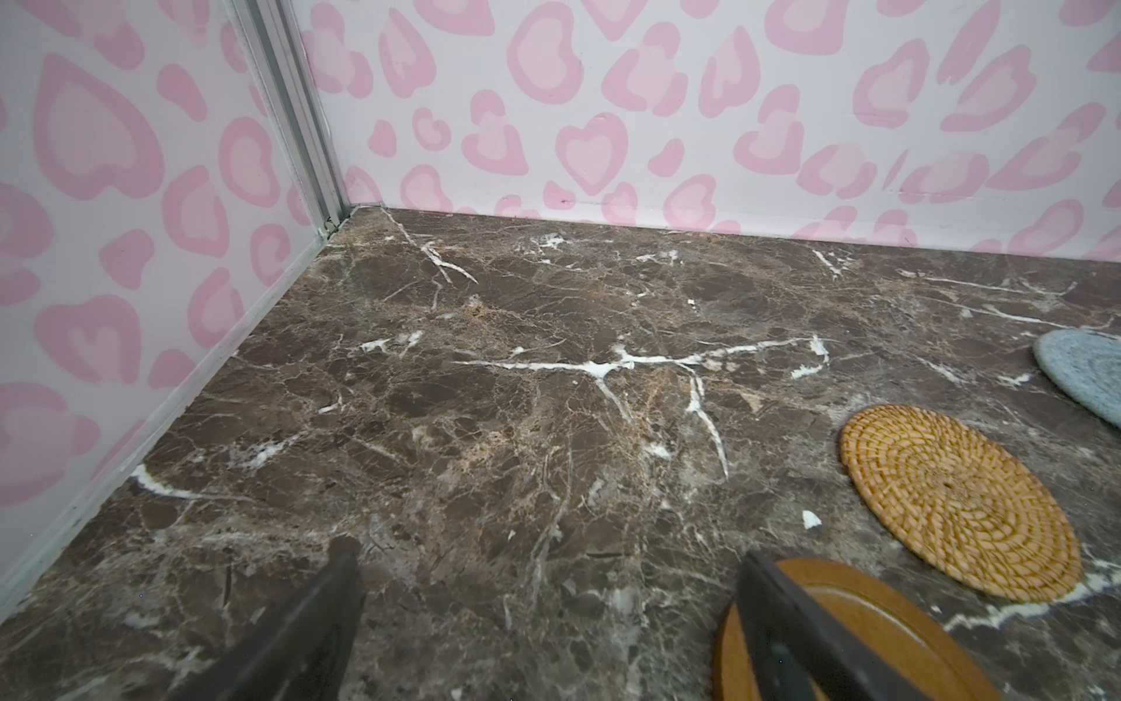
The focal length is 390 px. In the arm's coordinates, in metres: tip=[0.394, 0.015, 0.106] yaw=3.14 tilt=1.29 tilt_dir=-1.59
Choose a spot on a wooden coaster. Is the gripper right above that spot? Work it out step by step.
Wooden coaster: at (959, 500)
Spot straight below the gripper: (533, 670)
Gap right in the image ~ 0.230 m
Gap up in the image ~ 0.066 m
Image right, in the arm's axes = (cos(yaw), sin(yaw)) = (cos(3.14), sin(3.14)) = (-1.000, 0.002)
Image up, in the arm's axes = (-sin(yaw), cos(yaw)) = (-0.002, -1.000)
Move = gap right * image right + gap up * image up = 0.230 * (-1.000, 0.002) + 0.066 * (-0.002, -1.000) = (-0.230, -0.066) m
Target = tip + move = (0.394, 0.015) + (-0.230, -0.066) = (0.164, -0.051) m
Length of the move = sqrt((-0.230)**2 + (-0.066)**2) = 0.239 m
Lined up (within 0.02 m)? 0.239 >= 0.02, so no
